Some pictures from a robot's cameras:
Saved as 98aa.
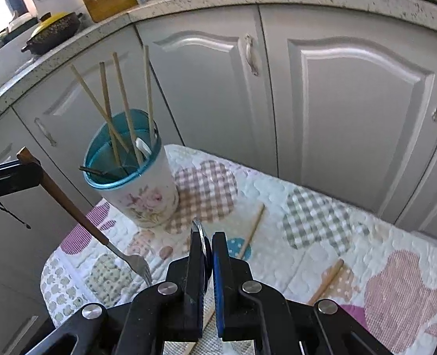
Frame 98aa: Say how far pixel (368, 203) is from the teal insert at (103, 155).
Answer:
723 millimeters
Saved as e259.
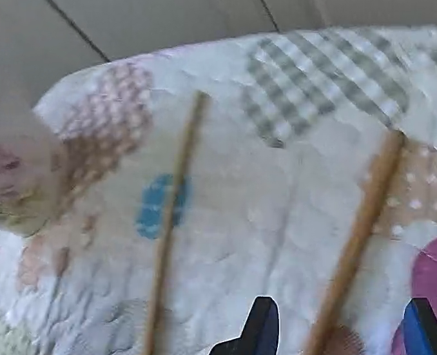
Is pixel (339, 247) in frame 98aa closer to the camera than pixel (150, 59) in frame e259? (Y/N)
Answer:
Y
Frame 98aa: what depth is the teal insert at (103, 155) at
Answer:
333 millimeters
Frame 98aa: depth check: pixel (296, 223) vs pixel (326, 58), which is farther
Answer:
Pixel (326, 58)
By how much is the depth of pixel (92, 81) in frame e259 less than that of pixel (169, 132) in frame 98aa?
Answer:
615 millimeters
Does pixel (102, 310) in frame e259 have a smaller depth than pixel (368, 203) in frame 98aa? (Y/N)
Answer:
Y
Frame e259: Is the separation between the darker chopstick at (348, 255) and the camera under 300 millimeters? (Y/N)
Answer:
Y
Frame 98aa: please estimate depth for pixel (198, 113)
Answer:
842 millimeters
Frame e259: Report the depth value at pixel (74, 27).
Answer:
819 millimeters
